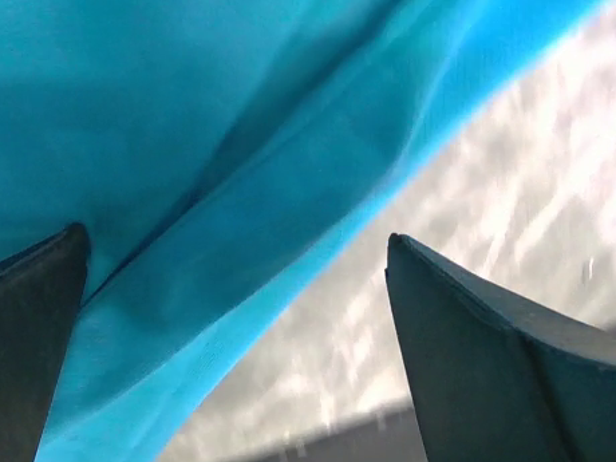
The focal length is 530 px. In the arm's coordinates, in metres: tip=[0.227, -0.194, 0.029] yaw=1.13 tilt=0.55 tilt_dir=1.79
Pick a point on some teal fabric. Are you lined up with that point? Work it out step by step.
Teal fabric: at (198, 56)
Where the gripper would land: (211, 209)
Error right in the image ≈ -0.001 m
Error up in the image ≈ 0.048 m
Image right, in the arm's axes = (cos(yaw), sin(yaw)) = (cos(1.13), sin(1.13)) = (0.427, 0.904)
Image up, in the arm's axes = (-sin(yaw), cos(yaw)) = (-0.904, 0.427)
Move = error right · image right + error up · image up = -0.001 · (0.427, 0.904) + 0.048 · (-0.904, 0.427) = (-0.044, 0.020) m
New position = tip + move = (0.227, -0.194) + (-0.044, 0.020) = (0.183, -0.174) m
Distance to move = √((-0.044)² + 0.020²) = 0.048 m
Lined up (within 0.02 m)? 0.048 ≥ 0.02, so no
